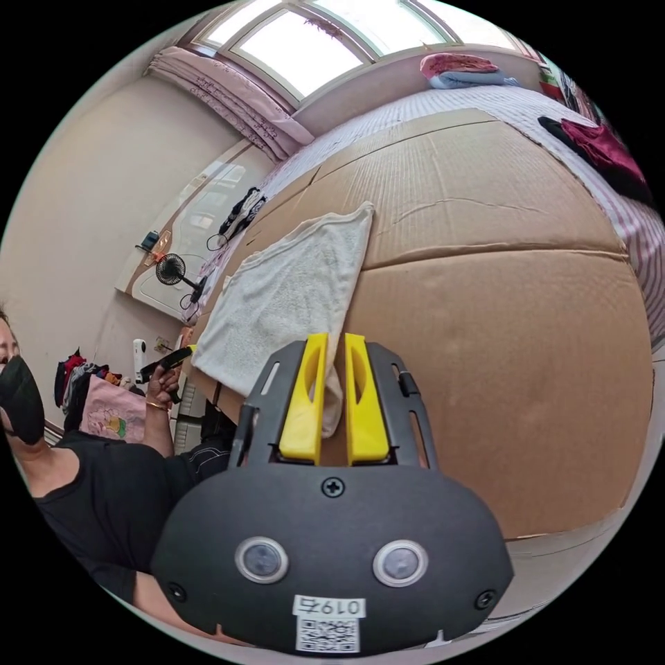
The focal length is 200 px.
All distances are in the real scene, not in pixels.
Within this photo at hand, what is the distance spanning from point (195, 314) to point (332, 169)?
3.927 ft

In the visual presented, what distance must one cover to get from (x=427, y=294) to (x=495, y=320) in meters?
0.09

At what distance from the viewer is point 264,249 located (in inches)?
26.24

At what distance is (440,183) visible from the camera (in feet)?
0.88

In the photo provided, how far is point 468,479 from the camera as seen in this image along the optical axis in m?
0.13

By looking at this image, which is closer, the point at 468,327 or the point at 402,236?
the point at 468,327

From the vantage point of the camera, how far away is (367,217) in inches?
12.78

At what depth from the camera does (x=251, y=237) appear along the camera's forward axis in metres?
0.92

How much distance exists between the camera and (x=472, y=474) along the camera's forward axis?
0.13 metres

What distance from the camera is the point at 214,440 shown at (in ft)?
1.64

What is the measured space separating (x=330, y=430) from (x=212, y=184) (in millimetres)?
2573

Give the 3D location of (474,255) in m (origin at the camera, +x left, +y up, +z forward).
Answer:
(-0.175, 0.106, 0.197)

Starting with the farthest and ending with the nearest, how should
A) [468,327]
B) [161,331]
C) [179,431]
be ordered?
[161,331], [179,431], [468,327]

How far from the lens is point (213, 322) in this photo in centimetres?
63.3

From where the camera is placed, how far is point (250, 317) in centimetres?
46.0

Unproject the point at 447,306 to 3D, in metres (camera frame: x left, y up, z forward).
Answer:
(-0.130, 0.039, 0.203)

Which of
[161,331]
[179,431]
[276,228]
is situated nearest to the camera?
[276,228]

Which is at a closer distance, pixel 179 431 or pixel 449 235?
pixel 449 235

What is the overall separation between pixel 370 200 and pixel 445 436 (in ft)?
1.51

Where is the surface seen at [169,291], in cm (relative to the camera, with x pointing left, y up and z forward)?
(146.9, 43.2, 133.2)

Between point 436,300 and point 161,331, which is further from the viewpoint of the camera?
point 161,331

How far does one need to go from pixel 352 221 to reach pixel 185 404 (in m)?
1.56

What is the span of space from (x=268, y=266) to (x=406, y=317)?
43.1cm
